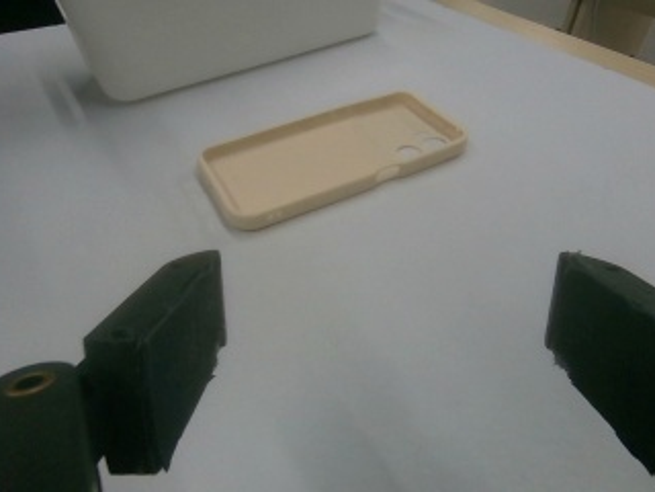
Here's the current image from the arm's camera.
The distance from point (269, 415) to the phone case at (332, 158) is 0.173 m.
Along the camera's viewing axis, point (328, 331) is 0.204 m out.
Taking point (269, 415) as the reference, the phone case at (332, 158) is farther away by 0.118 m.
